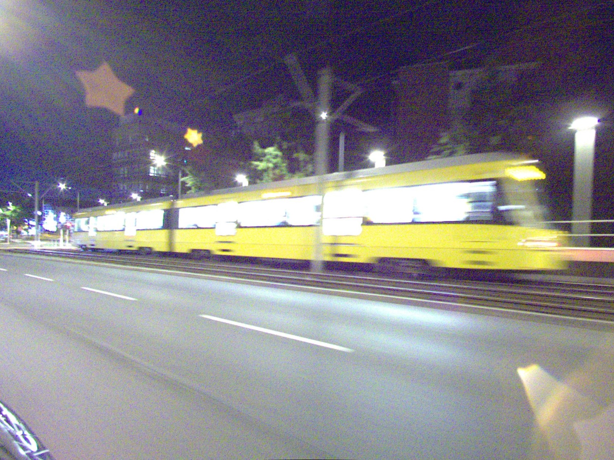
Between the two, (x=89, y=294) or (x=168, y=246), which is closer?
(x=89, y=294)

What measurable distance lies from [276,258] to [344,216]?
412 centimetres

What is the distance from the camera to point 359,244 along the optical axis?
1335cm

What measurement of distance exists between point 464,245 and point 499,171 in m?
2.22

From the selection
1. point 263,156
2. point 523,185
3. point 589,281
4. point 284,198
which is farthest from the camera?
point 263,156

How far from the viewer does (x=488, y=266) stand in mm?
10545

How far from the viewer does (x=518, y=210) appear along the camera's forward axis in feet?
33.7

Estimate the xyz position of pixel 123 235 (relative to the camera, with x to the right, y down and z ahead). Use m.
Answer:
(-12.87, 0.37, 27.18)

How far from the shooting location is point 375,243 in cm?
1301

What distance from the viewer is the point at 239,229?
22074 millimetres

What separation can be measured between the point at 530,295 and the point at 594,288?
358cm

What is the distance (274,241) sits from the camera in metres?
16.4

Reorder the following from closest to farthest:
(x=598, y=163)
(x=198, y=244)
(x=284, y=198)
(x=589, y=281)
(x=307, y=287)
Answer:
(x=307, y=287) → (x=589, y=281) → (x=284, y=198) → (x=198, y=244) → (x=598, y=163)

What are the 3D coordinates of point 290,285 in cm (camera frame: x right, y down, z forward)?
(-48, 155, 1113)

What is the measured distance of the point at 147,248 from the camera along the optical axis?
2469 cm

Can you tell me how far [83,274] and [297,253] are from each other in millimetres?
8343

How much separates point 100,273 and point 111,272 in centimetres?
59

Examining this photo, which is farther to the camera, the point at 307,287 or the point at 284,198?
the point at 284,198

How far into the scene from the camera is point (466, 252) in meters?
10.9

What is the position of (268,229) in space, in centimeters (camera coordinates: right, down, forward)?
(-169, -3, 1680)

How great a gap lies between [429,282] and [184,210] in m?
14.7

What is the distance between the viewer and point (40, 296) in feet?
31.2

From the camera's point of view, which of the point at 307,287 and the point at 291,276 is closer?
the point at 307,287
